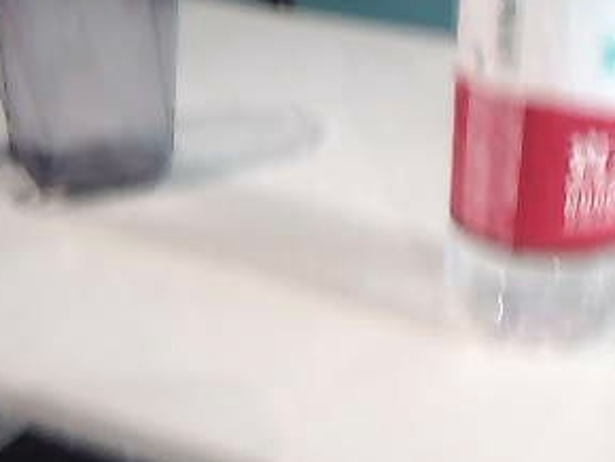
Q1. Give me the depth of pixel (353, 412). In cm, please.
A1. 29.9 centimetres

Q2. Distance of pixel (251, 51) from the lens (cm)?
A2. 65.0 centimetres

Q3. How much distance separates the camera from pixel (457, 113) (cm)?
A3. 31.2 centimetres

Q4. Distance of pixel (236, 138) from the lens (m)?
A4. 0.506 metres

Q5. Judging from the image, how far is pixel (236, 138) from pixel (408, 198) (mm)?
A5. 112 millimetres

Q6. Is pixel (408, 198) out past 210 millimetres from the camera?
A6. Yes

